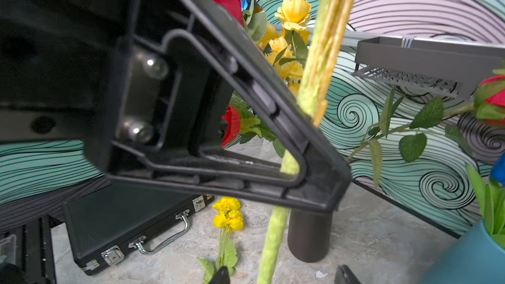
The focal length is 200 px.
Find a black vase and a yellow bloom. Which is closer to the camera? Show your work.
Black vase: pixel (313, 247), depth ≈ 43.4 cm
Yellow bloom: pixel (292, 13), depth ≈ 31.3 cm
Comparison: 31.3 < 43.4
Closer: yellow bloom
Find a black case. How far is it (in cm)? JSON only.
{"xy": [122, 213], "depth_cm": 47.7}
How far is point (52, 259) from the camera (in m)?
0.454
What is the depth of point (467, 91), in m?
0.317
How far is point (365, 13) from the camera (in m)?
0.508
